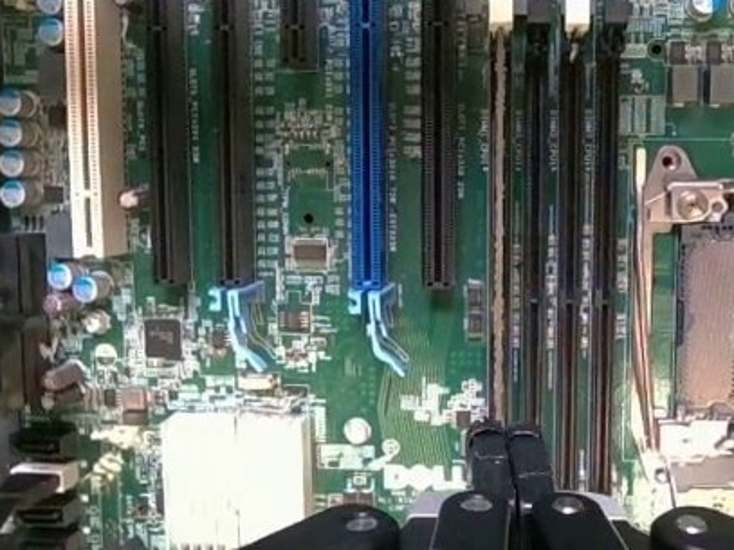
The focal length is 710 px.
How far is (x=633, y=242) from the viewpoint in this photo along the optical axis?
20.0 cm

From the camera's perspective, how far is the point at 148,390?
23.4 cm

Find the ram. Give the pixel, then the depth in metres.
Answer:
[498, 213], 0.205 metres

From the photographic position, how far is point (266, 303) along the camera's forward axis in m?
0.224

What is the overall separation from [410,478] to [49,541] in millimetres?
116

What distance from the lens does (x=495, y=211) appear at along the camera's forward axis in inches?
8.10

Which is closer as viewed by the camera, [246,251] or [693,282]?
[693,282]

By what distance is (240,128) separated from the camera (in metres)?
0.216

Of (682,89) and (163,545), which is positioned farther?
(163,545)

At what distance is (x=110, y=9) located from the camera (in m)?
0.212

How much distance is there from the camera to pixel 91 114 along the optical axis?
0.209 m

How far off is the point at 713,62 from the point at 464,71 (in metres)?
0.072

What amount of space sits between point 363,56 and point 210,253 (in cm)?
7.6

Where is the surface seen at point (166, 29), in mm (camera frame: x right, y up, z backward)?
(-58, 72, -210)

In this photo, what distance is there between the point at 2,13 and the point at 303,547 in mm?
201

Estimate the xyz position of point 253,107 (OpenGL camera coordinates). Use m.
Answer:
(-0.034, 0.051, -0.217)

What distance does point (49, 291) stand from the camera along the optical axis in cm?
23.3
